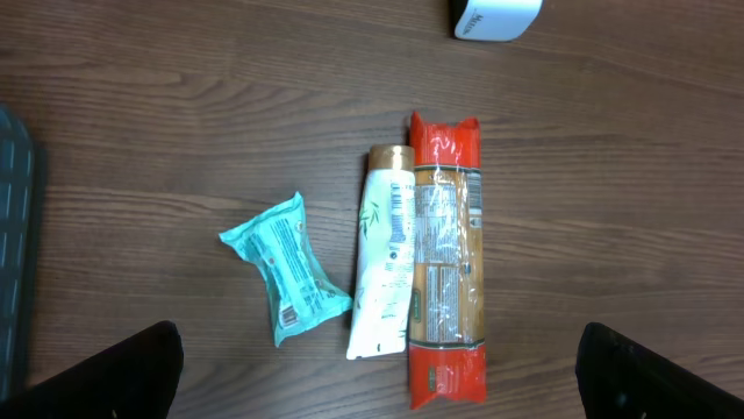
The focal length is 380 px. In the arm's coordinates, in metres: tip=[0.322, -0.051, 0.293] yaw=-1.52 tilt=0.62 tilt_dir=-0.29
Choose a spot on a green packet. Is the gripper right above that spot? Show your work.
Green packet: pixel (270, 242)
Where the gripper would land: (303, 279)
Error right in the picture ≈ -0.031 m
Error up in the picture ≈ 0.035 m
Picture right, in the arm's axes = (cos(yaw), sin(yaw)) = (cos(-1.52), sin(-1.52)) = (0.051, -0.999)
Picture up, in the arm's axes = (-sin(yaw), cos(yaw)) = (0.999, 0.051)
Move = error right · picture right + error up · picture up = -0.031 · (0.051, -0.999) + 0.035 · (0.999, 0.051) = (0.033, 0.033) m
New position = tip + move = (0.322, -0.051) + (0.033, 0.033) = (0.355, -0.018) m
Distance to move = √(0.033² + 0.033²) = 0.047 m
Lined up (within 0.02 m)? 0.047 ≥ 0.02, so no
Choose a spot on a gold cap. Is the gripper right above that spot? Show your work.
Gold cap: pixel (391, 156)
Where the gripper would land: (303, 279)
Error right in the picture ≈ 0.081 m
Error up in the picture ≈ 0.122 m
Picture right, in the arm's axes = (cos(yaw), sin(yaw)) = (cos(-1.52), sin(-1.52)) = (0.051, -0.999)
Picture up, in the arm's axes = (-sin(yaw), cos(yaw)) = (0.999, 0.051)
Move = error right · picture right + error up · picture up = 0.081 · (0.051, -0.999) + 0.122 · (0.999, 0.051) = (0.126, -0.075) m
New position = tip + move = (0.322, -0.051) + (0.126, -0.075) = (0.448, -0.126) m
Distance to move = √(0.126² + (-0.075)²) = 0.147 m
Lined up (within 0.02 m)? 0.147 ≥ 0.02, so no
